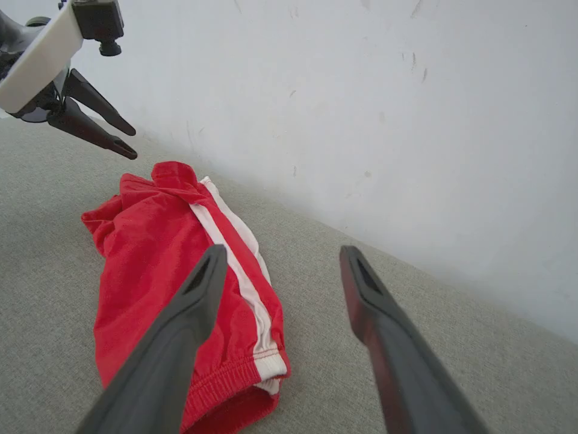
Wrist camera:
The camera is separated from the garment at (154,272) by 0.26 meters.
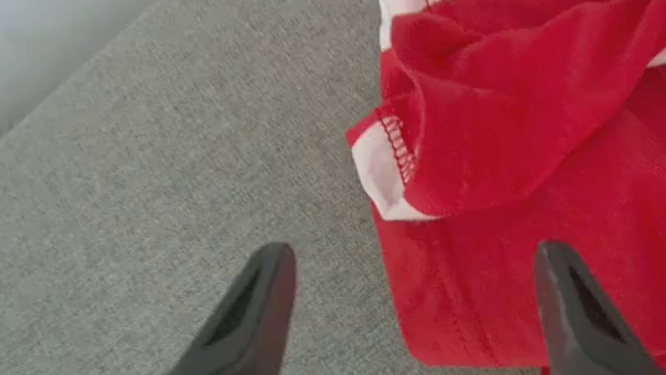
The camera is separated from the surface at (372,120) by 0.17 meters.
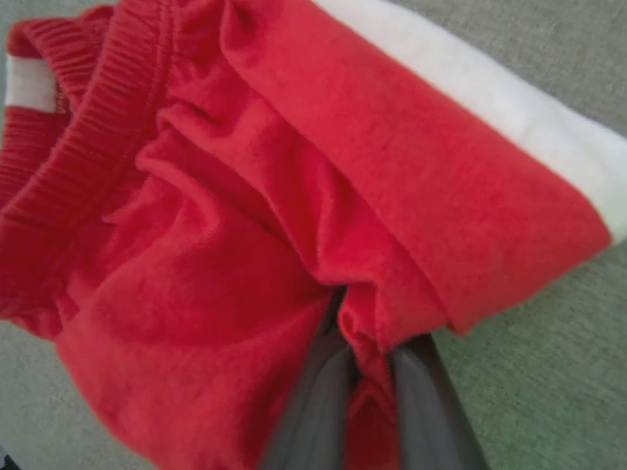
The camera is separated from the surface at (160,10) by 0.11 meters.
